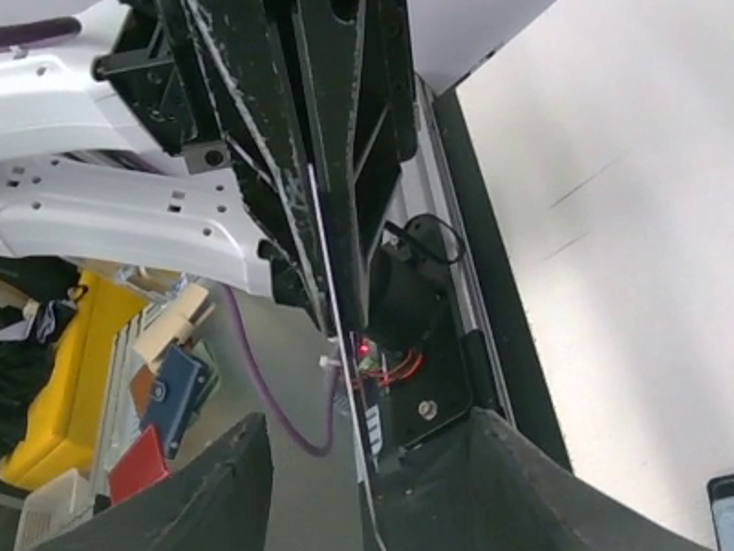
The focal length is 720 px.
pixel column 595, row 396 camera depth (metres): 0.416
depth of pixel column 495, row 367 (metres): 0.486
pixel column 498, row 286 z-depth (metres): 0.520
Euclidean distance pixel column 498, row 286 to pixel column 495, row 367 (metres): 0.065
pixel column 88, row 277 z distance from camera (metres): 2.697
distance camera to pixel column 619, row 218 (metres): 0.466
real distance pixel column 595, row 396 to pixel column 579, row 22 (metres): 0.328
